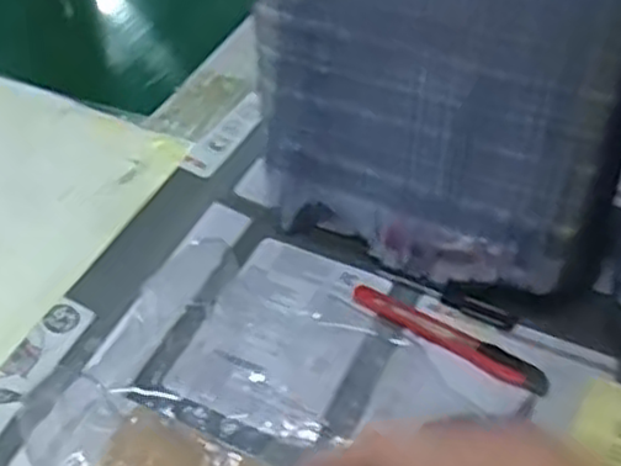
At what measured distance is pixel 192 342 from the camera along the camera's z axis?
48.8 cm

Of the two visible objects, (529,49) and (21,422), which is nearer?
(529,49)

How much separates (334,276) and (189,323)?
9.6 cm

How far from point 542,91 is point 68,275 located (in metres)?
0.301

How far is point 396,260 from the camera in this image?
1.710 ft

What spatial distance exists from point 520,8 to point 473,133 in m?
0.076

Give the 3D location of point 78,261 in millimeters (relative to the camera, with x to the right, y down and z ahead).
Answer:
(-145, 18, 527)

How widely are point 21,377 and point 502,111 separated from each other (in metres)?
0.294

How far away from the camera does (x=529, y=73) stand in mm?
385

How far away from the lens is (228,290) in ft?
1.692

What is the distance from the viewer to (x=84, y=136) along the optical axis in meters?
0.606

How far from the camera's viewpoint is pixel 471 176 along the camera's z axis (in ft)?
1.463

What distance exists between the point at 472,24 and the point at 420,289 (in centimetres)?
19.2

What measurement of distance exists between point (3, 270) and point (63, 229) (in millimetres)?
46

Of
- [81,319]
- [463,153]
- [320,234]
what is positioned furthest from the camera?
[320,234]

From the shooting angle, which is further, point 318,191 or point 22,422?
point 318,191

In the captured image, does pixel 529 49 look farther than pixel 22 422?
No

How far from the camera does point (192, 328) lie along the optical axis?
19.50 inches

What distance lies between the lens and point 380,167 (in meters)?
0.470

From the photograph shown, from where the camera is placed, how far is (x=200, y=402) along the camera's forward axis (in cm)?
44.9

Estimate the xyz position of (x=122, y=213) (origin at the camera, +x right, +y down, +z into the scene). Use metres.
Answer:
(-0.124, -0.013, 0.556)

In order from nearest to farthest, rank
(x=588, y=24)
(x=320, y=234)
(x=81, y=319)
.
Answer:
(x=588, y=24) → (x=81, y=319) → (x=320, y=234)

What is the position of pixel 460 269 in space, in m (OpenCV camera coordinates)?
(0.089, 0.021, 0.499)
